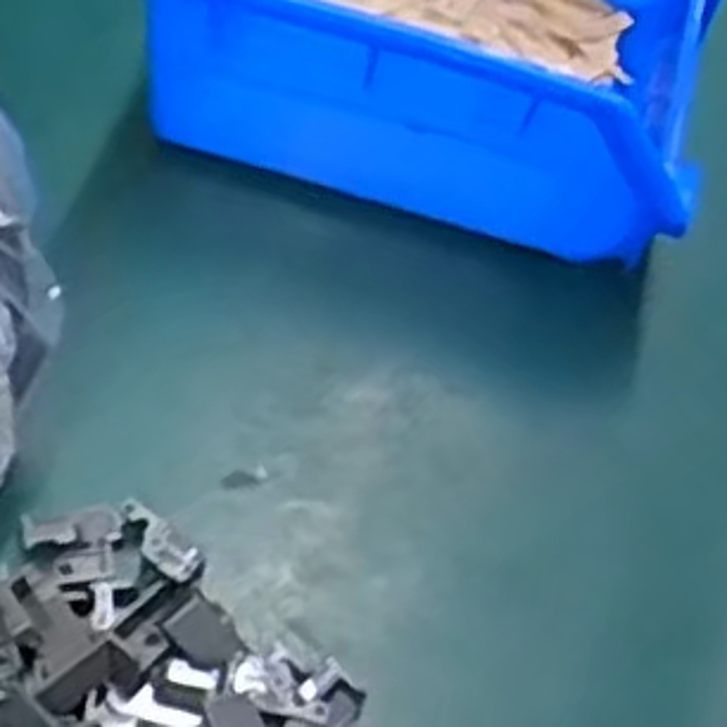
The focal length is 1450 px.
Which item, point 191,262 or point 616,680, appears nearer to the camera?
point 616,680

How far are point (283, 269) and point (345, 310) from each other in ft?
0.06

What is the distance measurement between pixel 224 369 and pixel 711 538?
117 mm

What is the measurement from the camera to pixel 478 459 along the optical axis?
340 millimetres

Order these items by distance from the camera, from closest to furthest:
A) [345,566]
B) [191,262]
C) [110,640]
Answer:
1. [110,640]
2. [345,566]
3. [191,262]

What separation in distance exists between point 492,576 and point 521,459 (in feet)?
0.10

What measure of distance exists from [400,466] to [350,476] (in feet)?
0.04

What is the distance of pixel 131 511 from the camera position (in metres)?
0.31

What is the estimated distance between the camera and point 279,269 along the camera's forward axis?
0.36 meters

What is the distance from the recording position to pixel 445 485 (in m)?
0.34

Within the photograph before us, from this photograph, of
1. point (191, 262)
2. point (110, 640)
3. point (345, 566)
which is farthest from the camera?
point (191, 262)

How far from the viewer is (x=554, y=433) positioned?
348mm

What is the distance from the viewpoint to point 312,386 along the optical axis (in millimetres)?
348

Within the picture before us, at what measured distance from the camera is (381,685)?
309 mm

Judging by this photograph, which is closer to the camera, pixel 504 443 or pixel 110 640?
pixel 110 640

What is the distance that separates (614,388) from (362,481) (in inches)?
2.68

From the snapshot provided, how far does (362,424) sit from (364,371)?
0.01 m

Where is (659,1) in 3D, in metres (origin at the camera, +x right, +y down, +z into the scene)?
(0.080, -0.099, 0.400)

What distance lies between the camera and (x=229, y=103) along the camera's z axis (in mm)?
346

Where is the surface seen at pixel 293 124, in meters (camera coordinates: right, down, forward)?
(-0.017, -0.058, 0.348)

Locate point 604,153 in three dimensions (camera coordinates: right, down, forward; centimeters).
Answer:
(5.2, -4.6, 31.9)

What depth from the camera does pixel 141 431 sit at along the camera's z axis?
1.097 ft

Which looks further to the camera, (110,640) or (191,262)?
(191,262)
